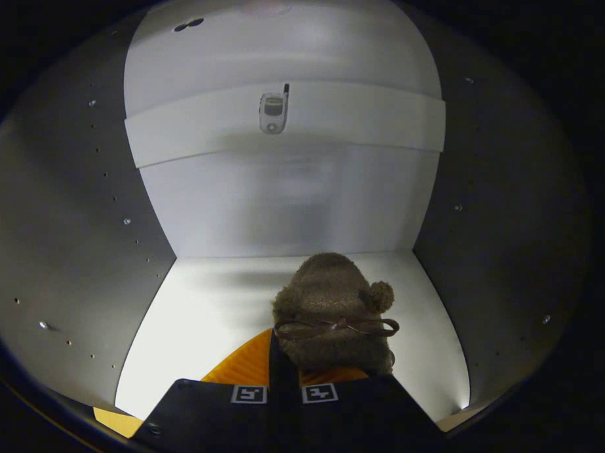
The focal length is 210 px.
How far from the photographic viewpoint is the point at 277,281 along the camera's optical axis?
22.8 cm

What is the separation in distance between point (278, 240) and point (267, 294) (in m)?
0.073

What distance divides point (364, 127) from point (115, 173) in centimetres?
25.0

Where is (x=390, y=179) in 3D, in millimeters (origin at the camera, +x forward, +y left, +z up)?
(205, -91, 57)

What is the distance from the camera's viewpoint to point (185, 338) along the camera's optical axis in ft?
0.513

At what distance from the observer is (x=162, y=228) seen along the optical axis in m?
0.232

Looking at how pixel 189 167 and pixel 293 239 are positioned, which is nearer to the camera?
pixel 189 167

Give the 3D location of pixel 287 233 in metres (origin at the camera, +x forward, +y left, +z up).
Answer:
(0.244, 0.017, -0.009)

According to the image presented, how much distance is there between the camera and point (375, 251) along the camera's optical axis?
0.875 ft

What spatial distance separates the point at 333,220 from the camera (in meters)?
0.236

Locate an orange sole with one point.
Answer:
(247,367)

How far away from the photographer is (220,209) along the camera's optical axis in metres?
0.221

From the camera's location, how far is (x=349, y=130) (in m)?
0.175

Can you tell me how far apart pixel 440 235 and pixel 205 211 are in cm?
26.0

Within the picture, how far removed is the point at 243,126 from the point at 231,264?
0.184m

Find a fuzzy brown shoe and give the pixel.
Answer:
(332, 296)

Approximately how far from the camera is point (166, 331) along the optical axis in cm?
16.1

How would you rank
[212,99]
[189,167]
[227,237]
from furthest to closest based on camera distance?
[227,237], [189,167], [212,99]

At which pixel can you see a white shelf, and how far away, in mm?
(370, 126), 171 mm

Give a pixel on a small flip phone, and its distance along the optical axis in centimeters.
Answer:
(273, 112), 16.3 centimeters
